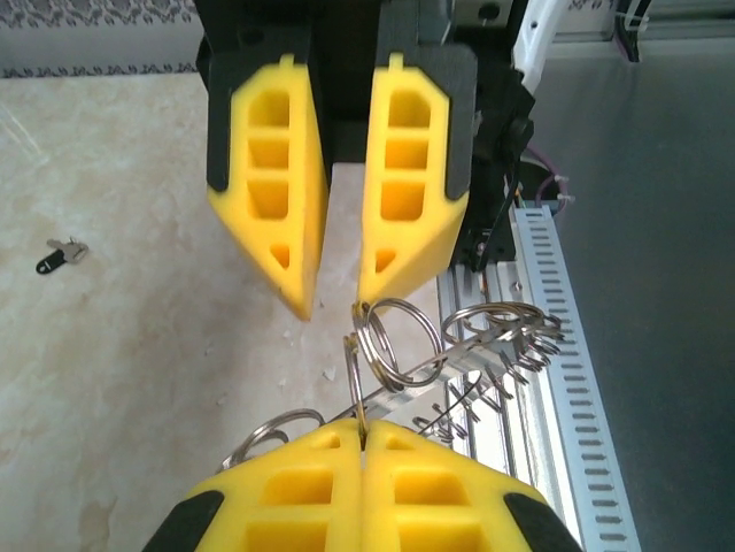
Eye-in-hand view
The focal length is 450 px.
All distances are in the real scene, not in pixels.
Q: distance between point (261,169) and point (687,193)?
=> roughly 21.3 in
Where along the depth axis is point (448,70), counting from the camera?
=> roughly 4.4 in
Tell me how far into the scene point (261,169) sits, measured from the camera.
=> roughly 4.8 in
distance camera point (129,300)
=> roughly 17.8 in
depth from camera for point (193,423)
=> roughly 15.1 in
